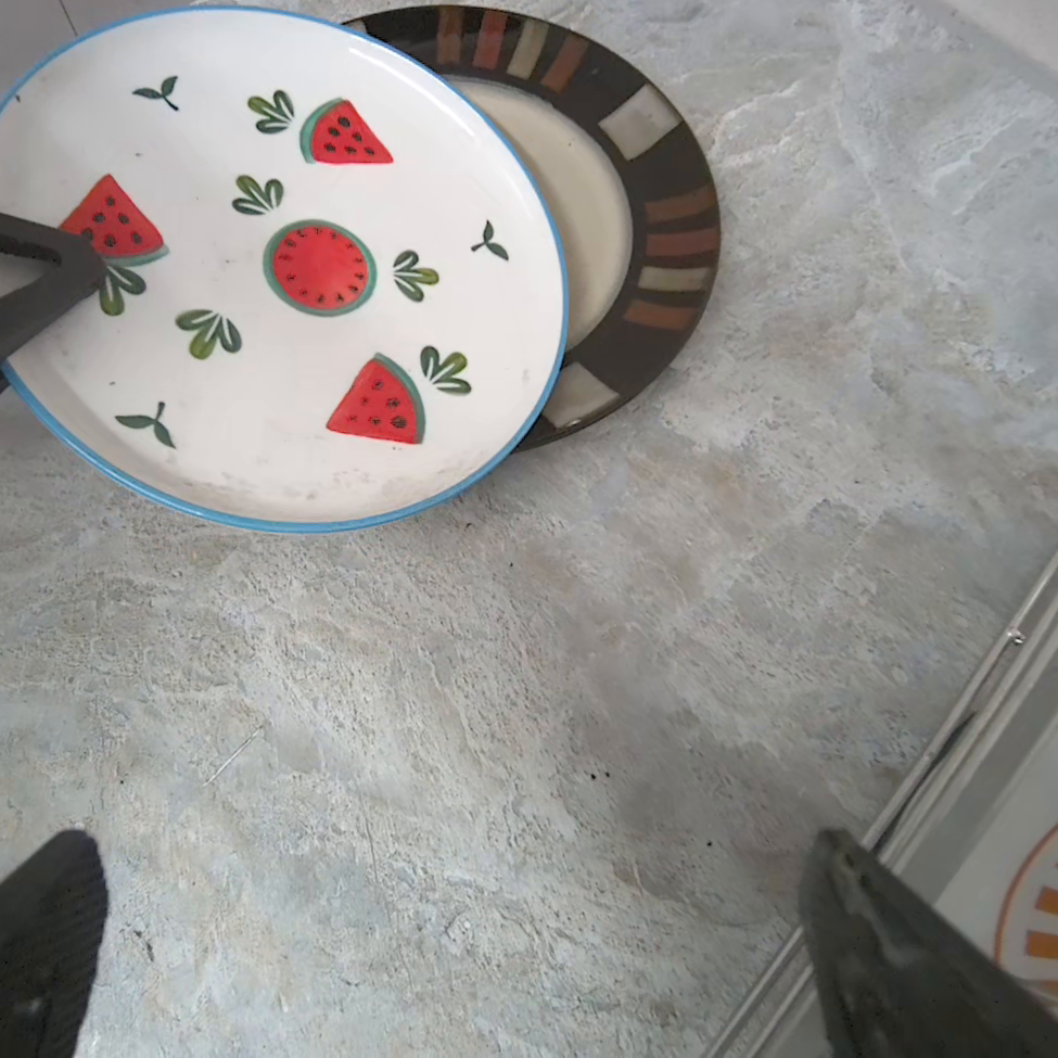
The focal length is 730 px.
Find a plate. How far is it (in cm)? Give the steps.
Pixel: (300, 372)
Opposite edges: (209, 9), (337, 529)
Span in pixels = √((337 - 209)² + (529 - 9)²) = 536 px
Real span ≈ 20.1 cm
Depth = focal length · real span / span in pixels = 730 · 20.1 / 536 = 27.4 cm
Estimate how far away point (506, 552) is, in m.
0.268
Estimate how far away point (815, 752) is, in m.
0.240
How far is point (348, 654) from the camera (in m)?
0.254
